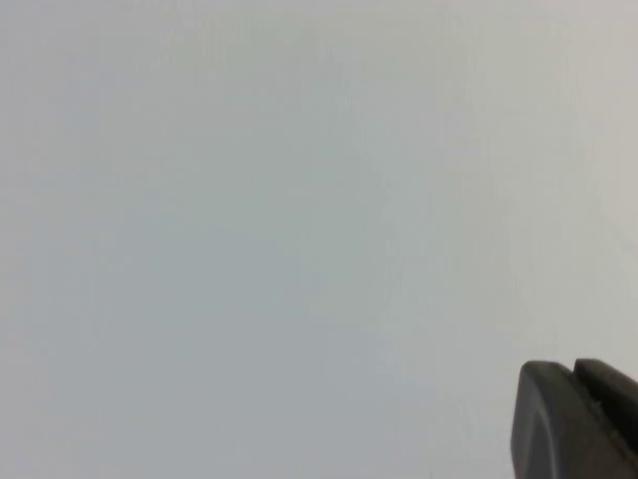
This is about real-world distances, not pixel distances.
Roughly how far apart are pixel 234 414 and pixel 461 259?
0.24 m

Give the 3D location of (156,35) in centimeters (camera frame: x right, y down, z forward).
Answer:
(-13.2, -16.6, 52.0)

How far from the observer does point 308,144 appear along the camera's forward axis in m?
0.53

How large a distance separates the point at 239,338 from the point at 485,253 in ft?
0.74

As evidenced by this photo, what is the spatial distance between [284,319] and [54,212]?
21.5cm

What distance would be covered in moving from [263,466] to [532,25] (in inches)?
17.27

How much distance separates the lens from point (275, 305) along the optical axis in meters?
0.55

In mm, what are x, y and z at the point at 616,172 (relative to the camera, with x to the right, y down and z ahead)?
(246, -56, 534)

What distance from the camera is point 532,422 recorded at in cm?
10.3

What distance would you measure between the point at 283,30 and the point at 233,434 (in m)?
0.35

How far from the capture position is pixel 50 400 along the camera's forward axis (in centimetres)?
56.1

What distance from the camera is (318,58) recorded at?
1.709 feet

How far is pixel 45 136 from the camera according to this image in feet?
1.74

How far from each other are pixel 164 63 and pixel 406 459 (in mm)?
400

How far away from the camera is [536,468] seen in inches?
3.94

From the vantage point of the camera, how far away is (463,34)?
0.52 m

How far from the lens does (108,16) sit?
20.40 inches

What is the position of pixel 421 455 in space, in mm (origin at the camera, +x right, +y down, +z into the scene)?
(92, 193, 569)
